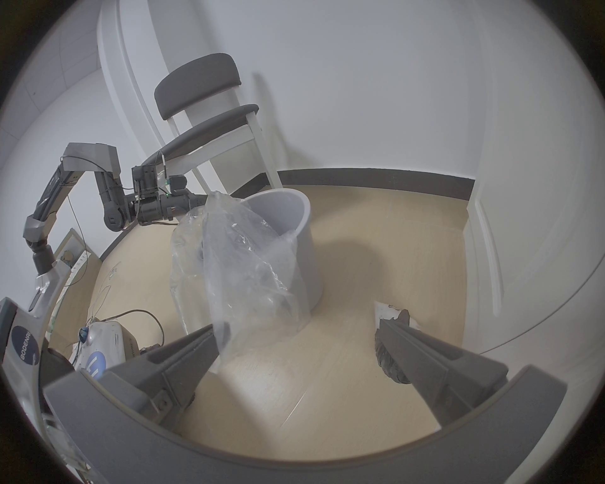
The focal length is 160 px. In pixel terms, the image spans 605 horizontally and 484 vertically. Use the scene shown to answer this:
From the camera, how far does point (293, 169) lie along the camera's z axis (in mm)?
854

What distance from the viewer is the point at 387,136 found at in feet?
1.640

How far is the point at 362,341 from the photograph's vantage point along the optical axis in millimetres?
296

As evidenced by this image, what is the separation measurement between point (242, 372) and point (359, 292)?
1.119ft

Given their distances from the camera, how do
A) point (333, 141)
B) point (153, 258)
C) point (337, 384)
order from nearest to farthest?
point (337, 384) < point (333, 141) < point (153, 258)

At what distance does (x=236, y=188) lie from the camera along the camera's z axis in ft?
2.980

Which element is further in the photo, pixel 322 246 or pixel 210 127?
pixel 322 246

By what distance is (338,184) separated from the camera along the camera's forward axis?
2.541ft

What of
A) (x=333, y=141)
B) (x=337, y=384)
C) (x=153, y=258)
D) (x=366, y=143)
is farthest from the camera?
(x=153, y=258)

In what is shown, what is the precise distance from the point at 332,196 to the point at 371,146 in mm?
275

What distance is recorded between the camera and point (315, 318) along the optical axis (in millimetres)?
363

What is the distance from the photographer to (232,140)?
0.379 m

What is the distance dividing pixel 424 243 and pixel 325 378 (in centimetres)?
44.0

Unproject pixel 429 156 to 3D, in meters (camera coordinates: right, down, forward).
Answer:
(0.469, -0.317, 0.456)

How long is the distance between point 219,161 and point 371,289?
0.935m

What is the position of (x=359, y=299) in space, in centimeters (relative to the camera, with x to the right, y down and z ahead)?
(13.6, 13.6, 36.5)

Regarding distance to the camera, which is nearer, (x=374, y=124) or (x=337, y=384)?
(x=337, y=384)

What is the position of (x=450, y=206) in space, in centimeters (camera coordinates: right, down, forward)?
(56.1, -13.5, 47.3)

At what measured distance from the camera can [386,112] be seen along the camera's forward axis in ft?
1.439

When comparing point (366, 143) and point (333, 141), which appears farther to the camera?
point (333, 141)

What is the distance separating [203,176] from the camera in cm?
76.3

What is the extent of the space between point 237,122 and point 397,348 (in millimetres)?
536

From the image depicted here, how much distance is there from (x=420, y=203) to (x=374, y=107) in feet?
1.300
